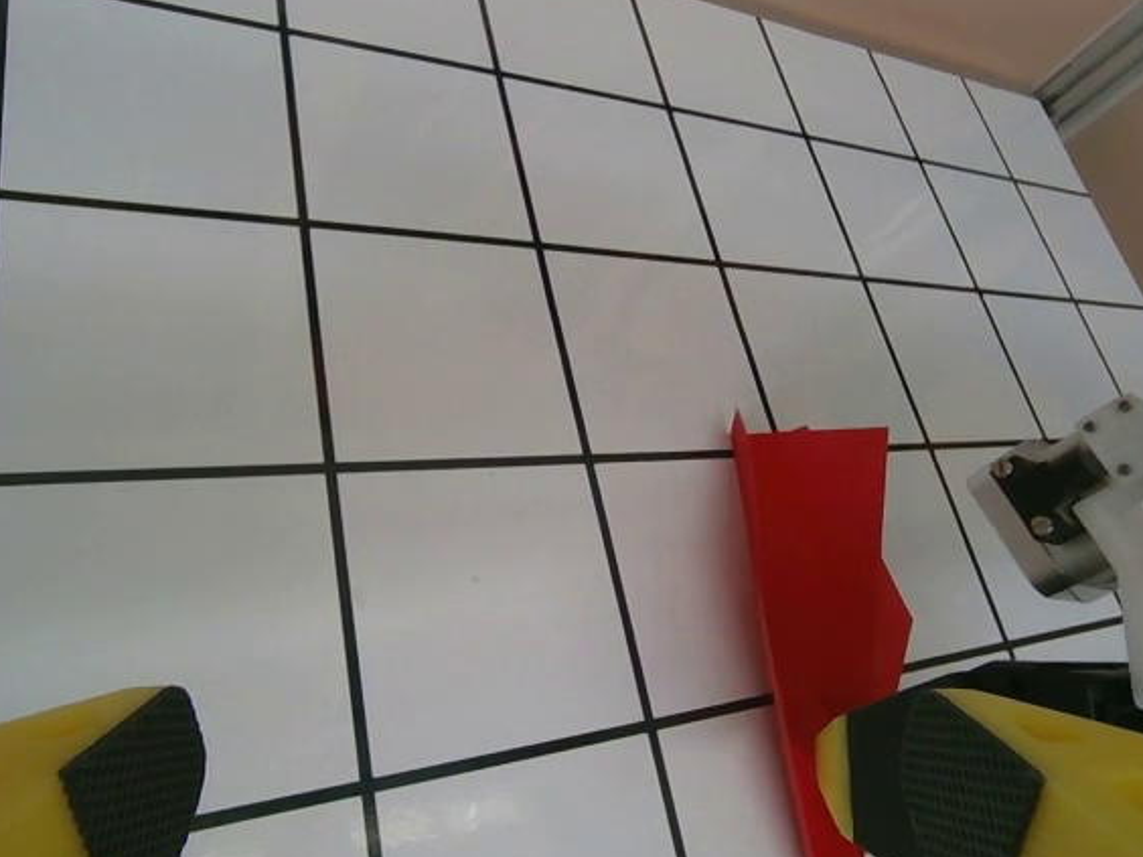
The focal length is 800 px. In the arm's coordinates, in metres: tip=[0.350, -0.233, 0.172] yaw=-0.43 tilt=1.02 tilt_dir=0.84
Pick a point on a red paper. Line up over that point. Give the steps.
Red paper: pixel (813, 485)
Going straight down, the gripper lands at: (298, 803)
Gap right in the image ≈ 0.181 m
Gap up in the image ≈ 0.119 m
Image right, in the arm's axes = (cos(yaw), sin(yaw)) = (cos(-0.43), sin(-0.43)) = (0.909, -0.417)
Image up, in the arm's axes = (-sin(yaw), cos(yaw)) = (0.417, 0.909)
Move = gap right × image right + gap up × image up = 0.181 × (0.909, -0.417) + 0.119 × (0.417, 0.909) = (0.214, 0.033) m
New position = tip + move = (0.350, -0.233) + (0.214, 0.033) = (0.564, -0.200) m
Distance to move = √(0.214² + 0.033²) = 0.217 m
Lined up already (within 0.02 m)? 0.217 ≥ 0.02, so no
